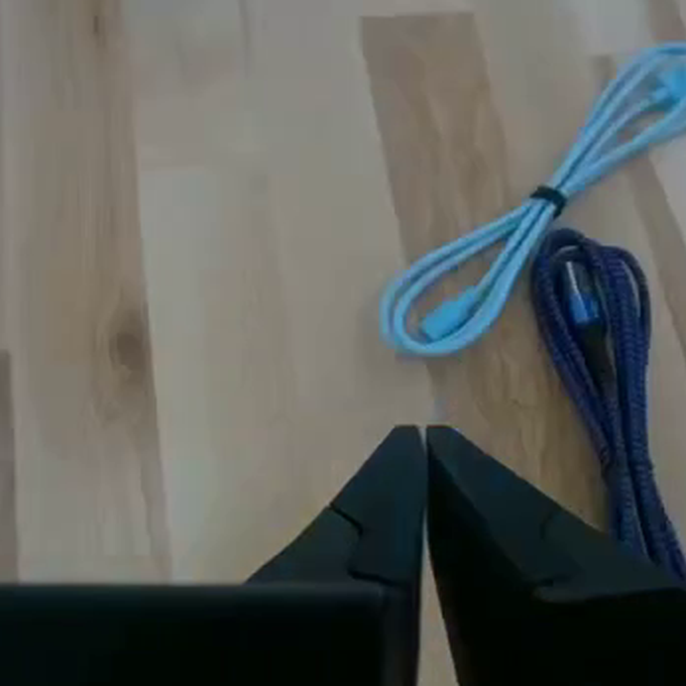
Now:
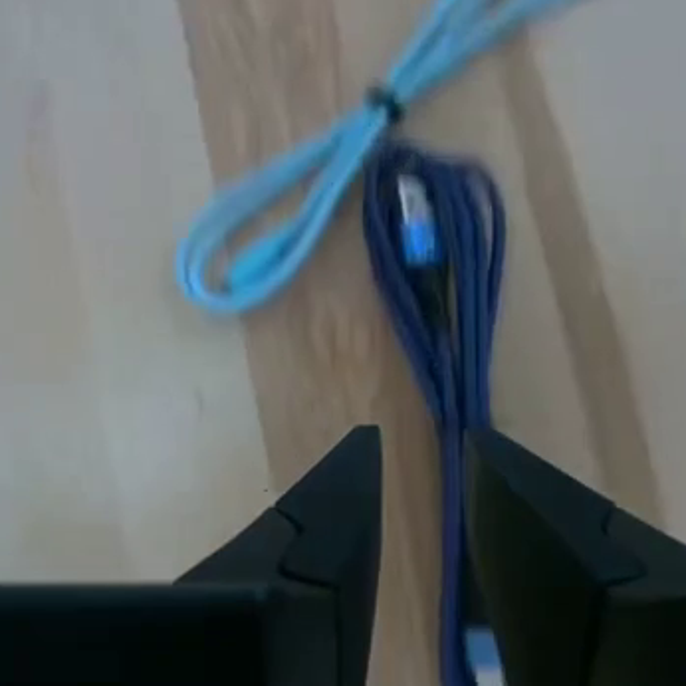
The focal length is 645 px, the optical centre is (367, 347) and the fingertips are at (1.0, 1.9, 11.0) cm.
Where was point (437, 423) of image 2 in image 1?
[600, 463]
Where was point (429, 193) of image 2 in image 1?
[589, 272]
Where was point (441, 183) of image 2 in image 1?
[600, 261]
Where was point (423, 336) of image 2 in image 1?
[588, 382]
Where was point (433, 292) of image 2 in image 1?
[594, 347]
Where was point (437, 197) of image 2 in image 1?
[595, 274]
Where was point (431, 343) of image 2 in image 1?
[595, 389]
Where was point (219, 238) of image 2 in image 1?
[415, 297]
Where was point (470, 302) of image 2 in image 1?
[626, 357]
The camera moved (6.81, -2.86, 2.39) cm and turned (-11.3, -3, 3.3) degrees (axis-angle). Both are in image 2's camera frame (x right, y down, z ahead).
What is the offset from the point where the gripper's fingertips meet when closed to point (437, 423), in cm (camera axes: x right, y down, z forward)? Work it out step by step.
Match in image 1: (600, 463)
Lens distortion: small
Without the rotation = (600, 463) rotated by (11.3, 3, -3.3) degrees = (638, 321)
Disparity in x = 638 − 437 = 201 px
Pixels from centre = 638 − 367 = 271 px
Depth = (focal length × move right − pixels from centre × move ahead) ÷ disparity = (645 × 6.81 − 271 × 2.39) ÷ 201 = (4392.45 − 647.69) ÷ 201 = 3744.76 ÷ 201 = 18.6 cm
Right of the camera = (x − centre x) × depth ÷ focal length = (437 − 367) × 18.6 ÷ 645 = 2.0 cm
Down from the camera = (y − centre y) × depth ÷ focal length = (423 − 347) × 18.6 ÷ 645 = 2.2 cm
From the fingertips = (right, down, depth) − fingertips = (2.0, 2.2, 18.6) − (1.0, 1.9, 11.0) = (1.0, 0.3, 7.6) cm
If I closed now, would that point be between the fingertips? no
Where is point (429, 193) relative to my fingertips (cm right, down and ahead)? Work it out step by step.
Match in image 1: (589, 272)
Lens distortion: small
Without the rotation = (589, 272) rotated by (11.3, 3, -3.3) degrees = (630, 120)
Disparity in x = 630 − 429 = 201 px
Pixels from centre = 630 − 367 = 263 px
Depth = (focal length × move right − pixels from centre × move ahead) ÷ disparity = (645 × 6.81 − 263 × 2.39) ÷ 201 = (4392.45 − 628.57) ÷ 201 = 3763.88 ÷ 201 = 18.7 cm
Right of the camera = (x − centre x) × depth ÷ focal length = (429 − 367) × 18.7 ÷ 645 = 1.8 cm
Down from the camera = (y − centre y) × depth ÷ focal length = (193 − 347) × 18.7 ÷ 645 = -4.5 cm
From the fingertips = (right, down, depth) − fingertips = (1.8, -4.5, 18.7) − (1.0, 1.9, 11.0) = (0.8, -6.4, 7.7) cm
If I closed now, would that point be between the fingertips? no
